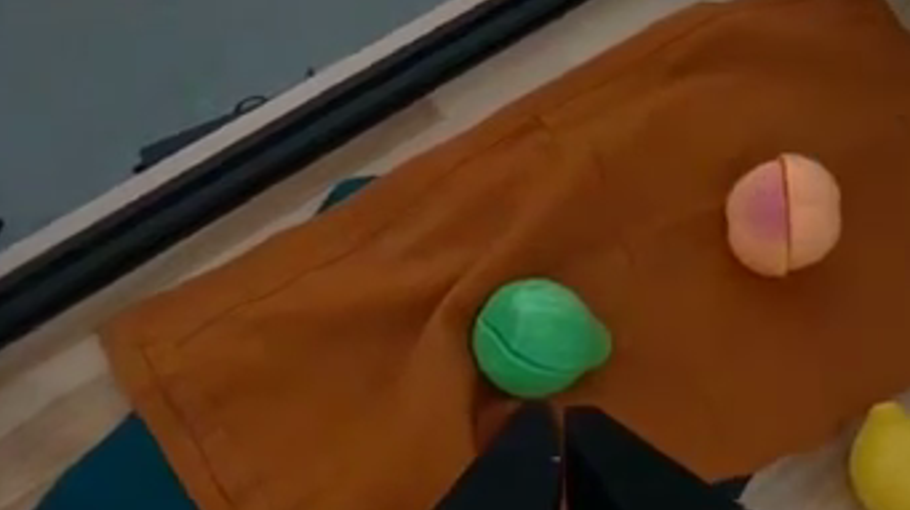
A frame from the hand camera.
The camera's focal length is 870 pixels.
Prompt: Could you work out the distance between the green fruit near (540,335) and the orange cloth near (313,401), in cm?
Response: about 10.2 cm

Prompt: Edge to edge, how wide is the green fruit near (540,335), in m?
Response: about 0.050 m

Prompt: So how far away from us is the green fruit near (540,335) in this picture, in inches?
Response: about 13.9 in

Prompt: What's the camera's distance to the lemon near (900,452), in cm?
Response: about 36.0 cm

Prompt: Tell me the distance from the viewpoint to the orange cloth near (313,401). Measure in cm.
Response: about 37.2 cm

